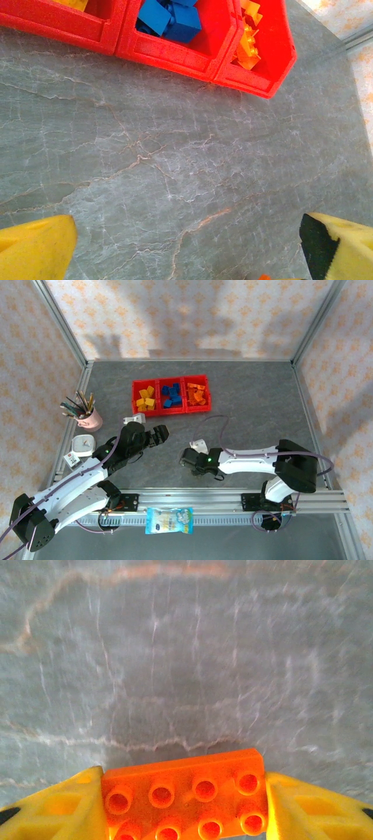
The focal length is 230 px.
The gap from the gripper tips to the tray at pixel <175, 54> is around 19.8 cm.
